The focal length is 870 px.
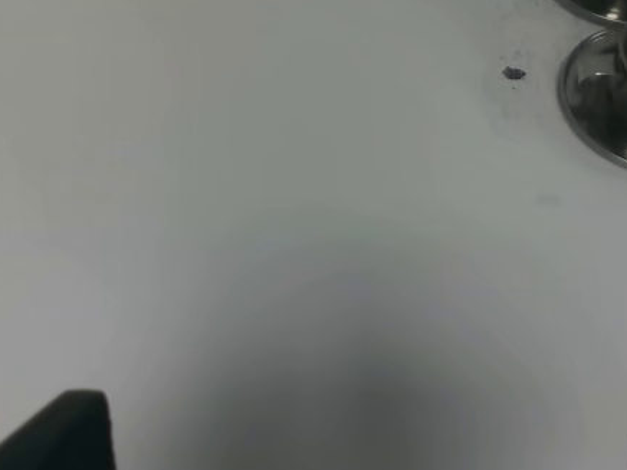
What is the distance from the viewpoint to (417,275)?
1.231ft

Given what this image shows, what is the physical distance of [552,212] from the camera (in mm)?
393

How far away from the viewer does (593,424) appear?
0.343 meters

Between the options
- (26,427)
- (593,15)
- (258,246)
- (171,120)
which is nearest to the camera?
(26,427)

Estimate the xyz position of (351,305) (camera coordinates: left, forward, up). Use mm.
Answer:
(-16, 367, -30)

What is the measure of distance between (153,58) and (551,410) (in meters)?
0.249

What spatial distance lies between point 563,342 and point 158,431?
0.166 meters

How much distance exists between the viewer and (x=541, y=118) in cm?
42.1

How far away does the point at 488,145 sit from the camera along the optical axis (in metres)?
0.411

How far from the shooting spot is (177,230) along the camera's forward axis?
383 millimetres

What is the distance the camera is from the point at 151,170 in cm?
39.9

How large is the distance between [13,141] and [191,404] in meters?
0.153

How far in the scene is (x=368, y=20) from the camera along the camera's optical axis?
17.74 inches

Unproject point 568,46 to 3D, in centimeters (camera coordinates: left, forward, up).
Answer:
(-13.2, 44.5, 9.8)

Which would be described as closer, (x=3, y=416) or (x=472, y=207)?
(x=3, y=416)

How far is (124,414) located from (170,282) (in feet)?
0.190

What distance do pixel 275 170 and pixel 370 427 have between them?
127mm

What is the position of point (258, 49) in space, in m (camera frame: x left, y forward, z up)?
(0.028, 0.438, 0.093)

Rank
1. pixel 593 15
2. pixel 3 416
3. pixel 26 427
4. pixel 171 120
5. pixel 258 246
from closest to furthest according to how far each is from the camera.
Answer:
pixel 26 427 < pixel 3 416 < pixel 258 246 < pixel 171 120 < pixel 593 15

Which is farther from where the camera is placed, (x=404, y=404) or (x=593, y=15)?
(x=593, y=15)

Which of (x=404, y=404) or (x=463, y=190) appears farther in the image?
(x=463, y=190)

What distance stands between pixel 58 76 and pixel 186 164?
0.081 m

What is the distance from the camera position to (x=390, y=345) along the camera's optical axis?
1.175 feet
